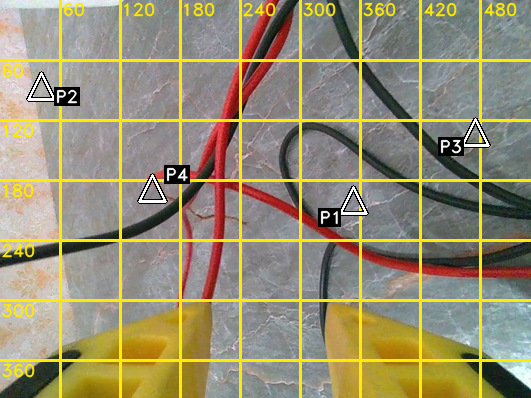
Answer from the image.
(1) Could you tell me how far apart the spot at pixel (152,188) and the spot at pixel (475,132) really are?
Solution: 0.222 meters
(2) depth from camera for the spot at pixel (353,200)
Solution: 0.136 meters
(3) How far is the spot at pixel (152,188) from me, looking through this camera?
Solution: 0.258 meters
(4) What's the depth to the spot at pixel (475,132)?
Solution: 0.102 meters
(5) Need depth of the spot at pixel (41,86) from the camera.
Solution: 0.454 meters
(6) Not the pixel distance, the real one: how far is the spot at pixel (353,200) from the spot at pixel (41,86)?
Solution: 0.503 meters
